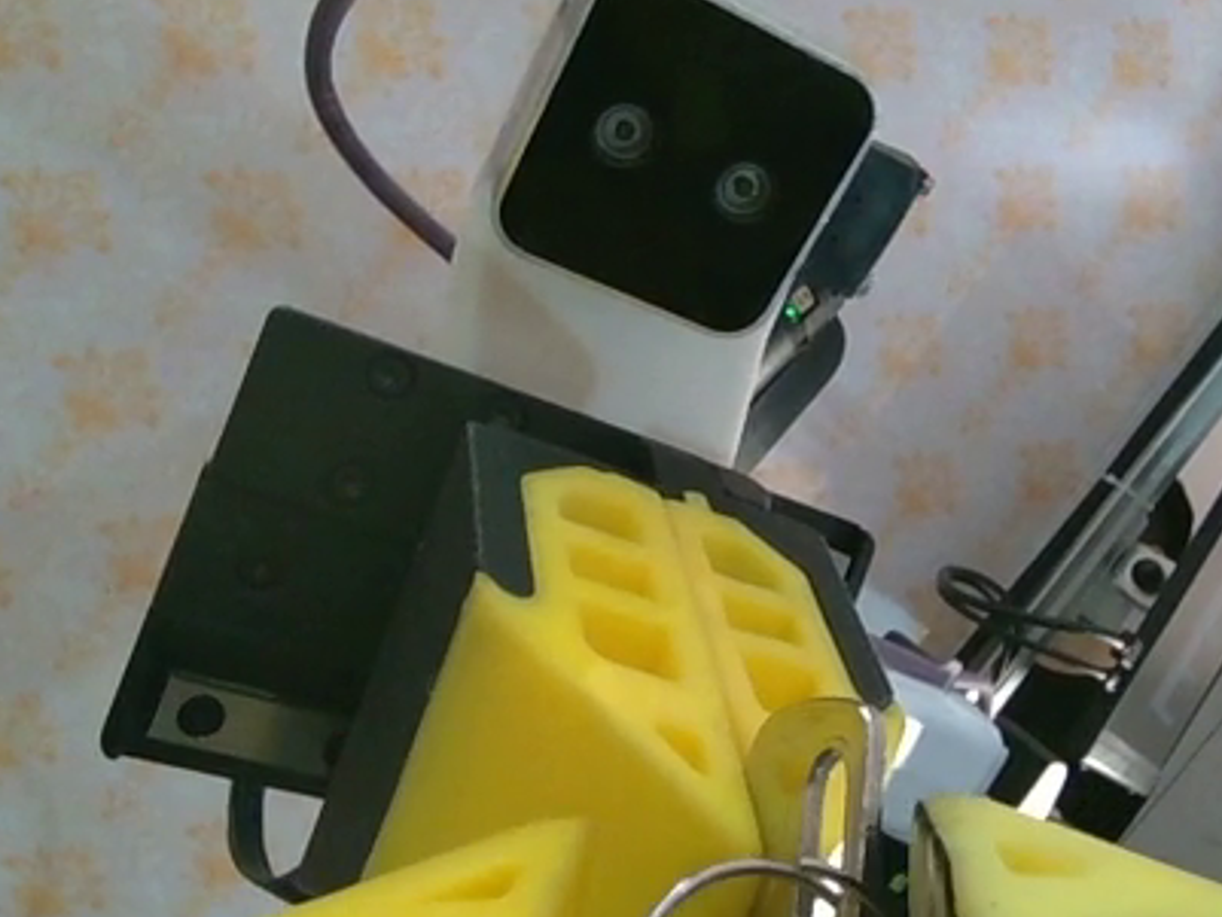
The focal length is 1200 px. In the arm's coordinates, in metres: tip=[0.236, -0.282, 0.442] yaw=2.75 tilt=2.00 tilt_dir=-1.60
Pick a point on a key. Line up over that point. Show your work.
Key: at (796, 857)
Where the gripper would land: (753, 884)
Error right in the picture: about 0.002 m
Error up in the picture: about 0.004 m
Picture right, in the arm's axes = (cos(yaw), sin(yaw)) = (cos(2.75), sin(2.75)) = (-0.924, 0.382)
Picture up, in the arm's axes = (-sin(yaw), cos(yaw)) = (-0.382, -0.924)
Move = error right * picture right + error up * picture up = 0.002 * (-0.924, 0.382) + 0.004 * (-0.382, -0.924) = (-0.003, -0.003) m
Target = tip + move = (0.236, -0.282) + (-0.003, -0.003) = (0.233, -0.285) m
Length of the move = sqrt((-0.003)^2 + (-0.003)^2) = 0.004 m
Lined up before the move (within 0.02 m)? 0.004 < 0.02, so yes
